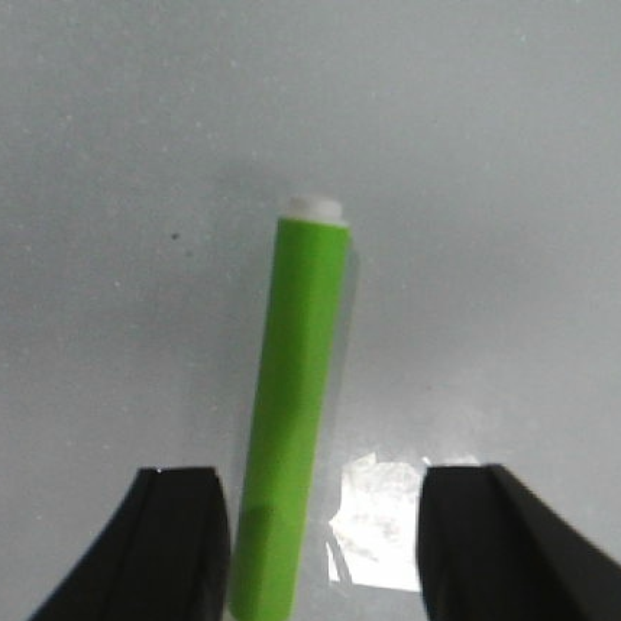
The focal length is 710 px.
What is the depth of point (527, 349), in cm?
16.7
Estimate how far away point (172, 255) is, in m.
0.162
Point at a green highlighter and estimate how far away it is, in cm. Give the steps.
Pixel: (311, 245)
Opposite edges: (251, 441), (314, 449)
Apparent size = sqrt((314 - 251)^2 + (449 - 441)^2) = 64 px
Actual size ≈ 1.4 cm
Depth = focal length * actual size / apparent size = 710 * 1.4 / 64 = 15.5 cm
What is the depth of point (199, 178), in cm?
16.0
